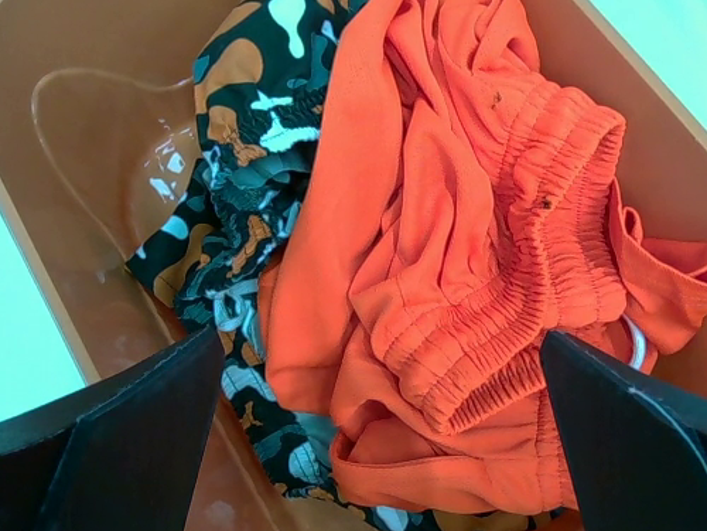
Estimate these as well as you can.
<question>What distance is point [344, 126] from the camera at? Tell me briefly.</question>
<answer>Depth: 247 mm.</answer>
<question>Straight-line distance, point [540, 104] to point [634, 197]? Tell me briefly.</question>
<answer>It's about 73 mm.</answer>
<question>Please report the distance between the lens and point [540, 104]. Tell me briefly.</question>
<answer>Around 263 mm.</answer>
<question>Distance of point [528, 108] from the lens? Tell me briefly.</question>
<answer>Its depth is about 263 mm.</answer>
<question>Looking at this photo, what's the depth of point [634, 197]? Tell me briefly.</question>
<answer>It's 280 mm away.</answer>
